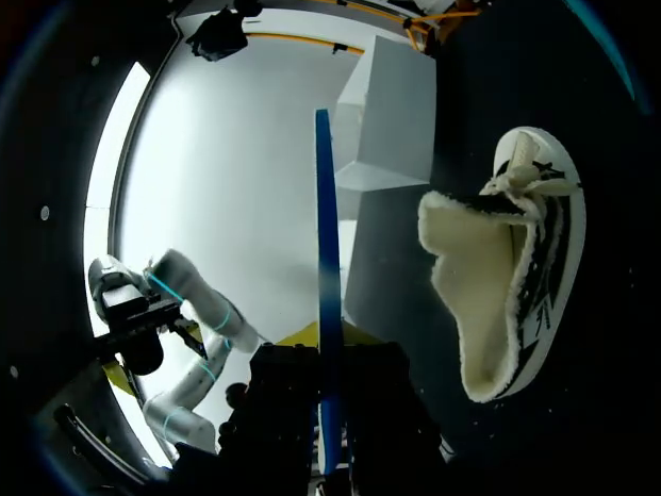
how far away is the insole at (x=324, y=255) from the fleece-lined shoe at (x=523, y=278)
About 11.7 cm
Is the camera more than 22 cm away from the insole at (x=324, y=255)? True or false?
False
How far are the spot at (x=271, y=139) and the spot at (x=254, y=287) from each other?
About 108.9 cm
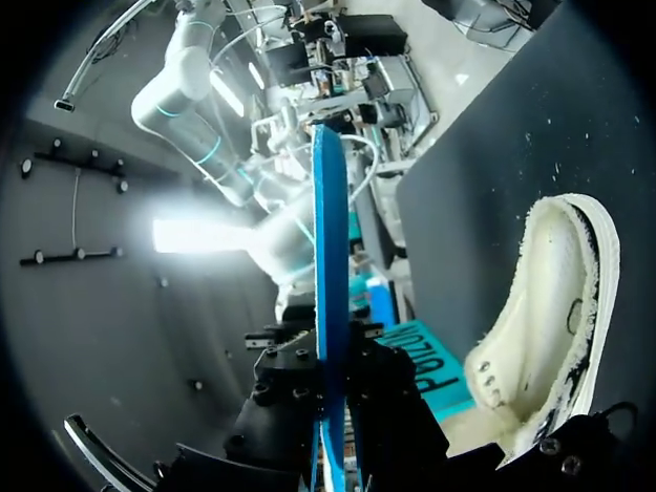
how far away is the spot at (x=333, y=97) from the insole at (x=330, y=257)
About 226.0 cm
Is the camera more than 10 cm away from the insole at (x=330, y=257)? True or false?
False
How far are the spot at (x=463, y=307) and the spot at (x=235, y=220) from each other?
About 424.2 cm
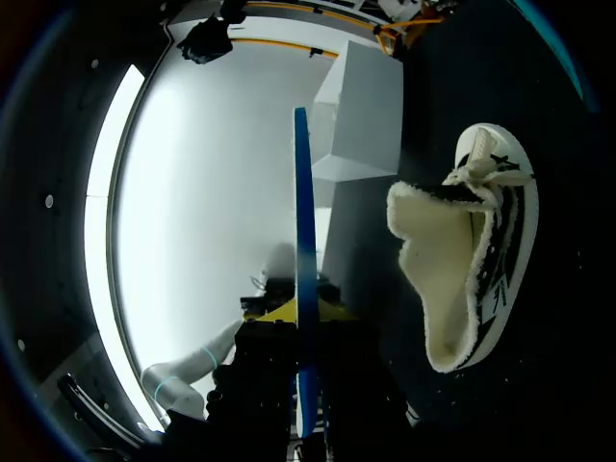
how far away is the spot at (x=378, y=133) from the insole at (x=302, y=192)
About 32.3 cm
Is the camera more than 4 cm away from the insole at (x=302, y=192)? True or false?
True
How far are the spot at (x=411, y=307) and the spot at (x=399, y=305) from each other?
About 3.0 cm
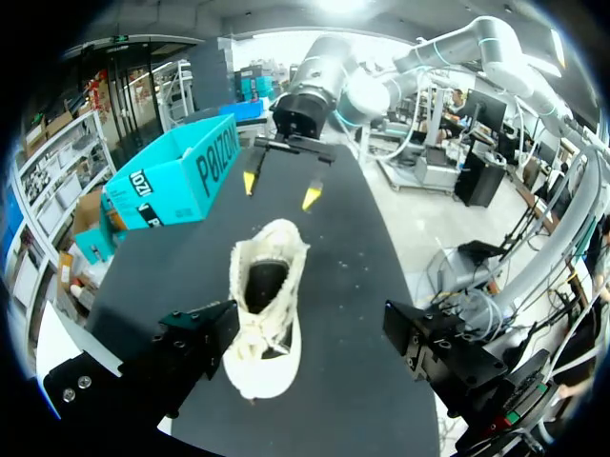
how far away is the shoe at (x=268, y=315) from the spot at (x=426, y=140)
About 232.3 cm
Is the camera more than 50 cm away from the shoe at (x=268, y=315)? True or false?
False
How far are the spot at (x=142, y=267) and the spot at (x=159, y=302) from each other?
About 11.8 cm
